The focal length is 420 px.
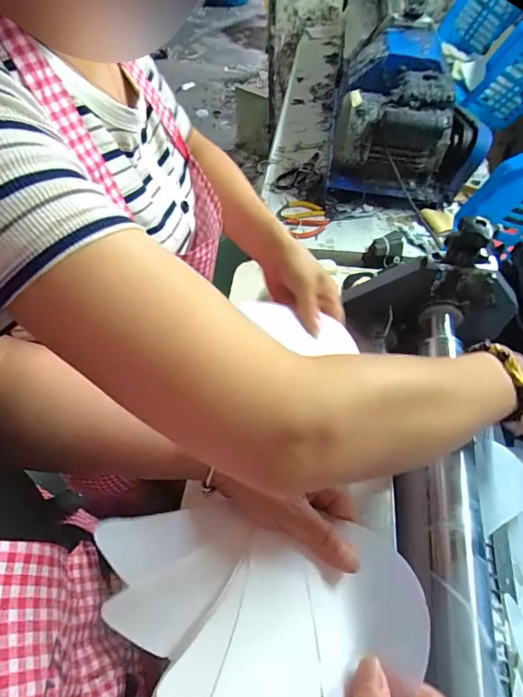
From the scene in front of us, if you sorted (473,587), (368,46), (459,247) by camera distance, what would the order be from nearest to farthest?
(473,587) < (459,247) < (368,46)

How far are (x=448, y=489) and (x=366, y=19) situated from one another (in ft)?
5.139

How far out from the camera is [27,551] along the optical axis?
201 mm

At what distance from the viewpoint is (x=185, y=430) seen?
0.206 m

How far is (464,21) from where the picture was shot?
54.12 inches

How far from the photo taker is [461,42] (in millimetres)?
1452

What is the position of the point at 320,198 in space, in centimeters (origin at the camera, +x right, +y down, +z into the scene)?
(12.9, -32.8, 92.0)

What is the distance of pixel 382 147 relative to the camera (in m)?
0.826

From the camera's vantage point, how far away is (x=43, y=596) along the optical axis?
0.202 metres

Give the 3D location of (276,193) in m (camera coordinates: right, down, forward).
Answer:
(0.035, -0.358, 0.970)

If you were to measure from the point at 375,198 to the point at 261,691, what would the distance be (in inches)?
34.94

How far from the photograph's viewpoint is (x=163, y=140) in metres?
0.397

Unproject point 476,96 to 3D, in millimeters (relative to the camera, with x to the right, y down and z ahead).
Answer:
(534, -628, 1047)

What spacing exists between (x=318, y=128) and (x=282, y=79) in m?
0.929

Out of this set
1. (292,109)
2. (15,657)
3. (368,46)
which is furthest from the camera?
(292,109)

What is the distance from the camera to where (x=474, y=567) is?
0.331 m

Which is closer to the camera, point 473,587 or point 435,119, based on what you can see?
point 473,587

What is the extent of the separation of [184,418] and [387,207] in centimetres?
85.5

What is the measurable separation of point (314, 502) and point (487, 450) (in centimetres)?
24.3

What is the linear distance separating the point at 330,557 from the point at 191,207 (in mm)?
343

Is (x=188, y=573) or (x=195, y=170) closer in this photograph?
(x=188, y=573)

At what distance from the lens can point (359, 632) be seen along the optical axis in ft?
0.906

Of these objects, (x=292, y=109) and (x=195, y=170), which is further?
(x=292, y=109)
